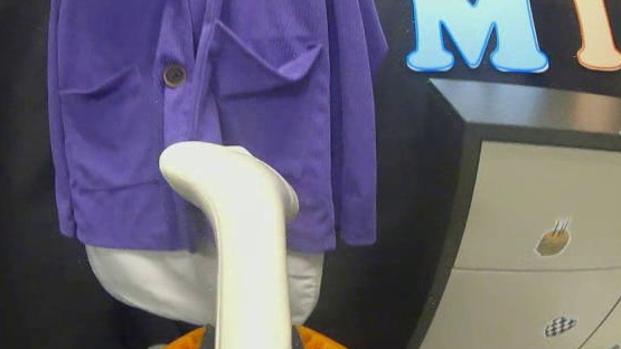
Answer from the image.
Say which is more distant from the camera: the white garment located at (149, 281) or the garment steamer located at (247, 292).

The white garment.

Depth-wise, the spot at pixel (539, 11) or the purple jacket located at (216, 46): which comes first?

The purple jacket located at (216, 46).

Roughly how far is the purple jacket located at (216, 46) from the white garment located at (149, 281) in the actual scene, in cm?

32.3 cm.

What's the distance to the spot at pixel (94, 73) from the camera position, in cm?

35.6 cm.

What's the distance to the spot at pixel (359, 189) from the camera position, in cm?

35.4 cm.

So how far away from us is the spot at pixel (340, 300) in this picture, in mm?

877 mm.

